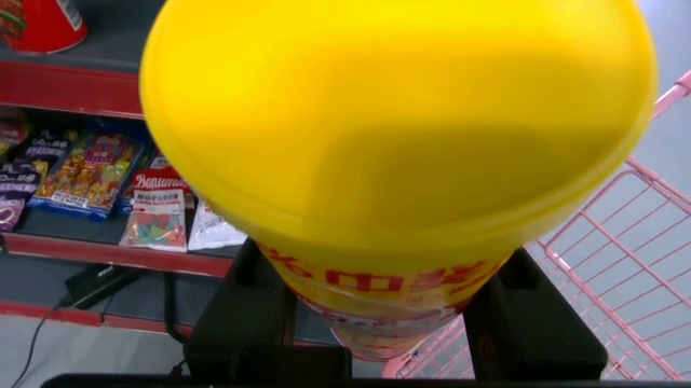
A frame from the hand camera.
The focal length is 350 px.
[request] So is pixel [148, 298] further from the camera than 20in, would you say?
[reply] yes
[request] So is pixel [38, 246] further from the camera than 60in, would you say?
[reply] no
[request] So is pixel [230, 234] further from the camera than 15in, would you say?
[reply] yes
[request] So is pixel [78, 201] further from the camera than 13in, would you say?
[reply] yes
[request] So is pixel [71, 43] further from the camera than 22in, would you say?
[reply] no
[request] So is pixel [106, 172] further from the camera than 10in, would you say?
[reply] yes
[request] Quick check: how far is pixel [106, 172] from pixel [148, 298]?
[reply] Pixel [148, 298] lies at a distance from pixel [106, 172] of about 18.4in.
[request] Estimate depth: pixel [28, 33].
[reply] Pixel [28, 33] is at a depth of 11.8in.
